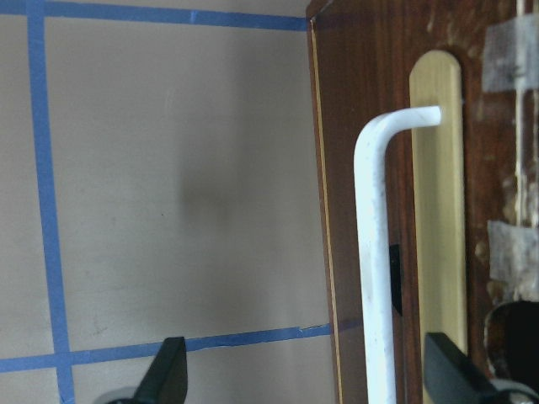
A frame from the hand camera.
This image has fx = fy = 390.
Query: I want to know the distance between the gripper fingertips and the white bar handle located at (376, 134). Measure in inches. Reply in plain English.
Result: Straight-line range from the fingertips to the white bar handle located at (376, 134): 4 in.
